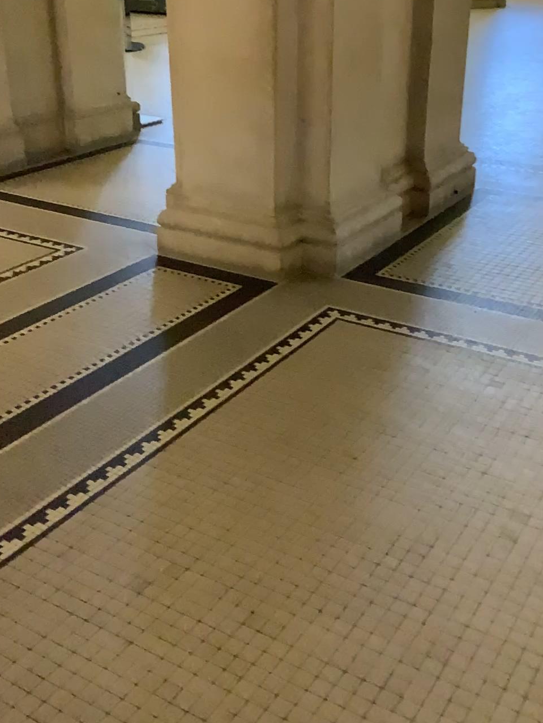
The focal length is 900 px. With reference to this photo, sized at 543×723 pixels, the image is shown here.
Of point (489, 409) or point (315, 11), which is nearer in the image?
point (489, 409)

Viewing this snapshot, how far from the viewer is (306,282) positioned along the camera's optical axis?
4005mm

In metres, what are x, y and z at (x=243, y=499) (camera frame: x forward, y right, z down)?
(2.57, -0.08, 0.38)

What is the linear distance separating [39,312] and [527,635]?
7.79 ft

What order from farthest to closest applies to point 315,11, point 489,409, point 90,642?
point 315,11, point 489,409, point 90,642

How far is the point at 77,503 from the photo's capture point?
2.55 metres

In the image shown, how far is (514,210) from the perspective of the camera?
4.86m

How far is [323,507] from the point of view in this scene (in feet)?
8.30

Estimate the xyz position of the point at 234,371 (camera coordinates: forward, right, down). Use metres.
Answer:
(3.25, -0.13, 0.04)

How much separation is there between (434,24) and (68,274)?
218 cm

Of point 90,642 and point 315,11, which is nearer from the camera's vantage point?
point 90,642

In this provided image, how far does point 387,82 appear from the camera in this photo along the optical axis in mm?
4228

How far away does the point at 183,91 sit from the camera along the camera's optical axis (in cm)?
409

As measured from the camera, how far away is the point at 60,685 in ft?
6.45

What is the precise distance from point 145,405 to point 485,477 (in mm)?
1126

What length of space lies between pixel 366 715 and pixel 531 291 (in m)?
2.45

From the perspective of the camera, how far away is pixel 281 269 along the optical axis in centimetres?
407

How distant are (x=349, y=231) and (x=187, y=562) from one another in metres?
2.30

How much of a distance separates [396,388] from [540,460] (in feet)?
1.95

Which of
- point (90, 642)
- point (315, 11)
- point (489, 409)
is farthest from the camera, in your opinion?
point (315, 11)

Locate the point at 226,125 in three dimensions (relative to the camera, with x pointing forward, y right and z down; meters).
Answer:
(3.99, -0.20, -1.06)

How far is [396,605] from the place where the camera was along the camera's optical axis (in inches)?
85.8
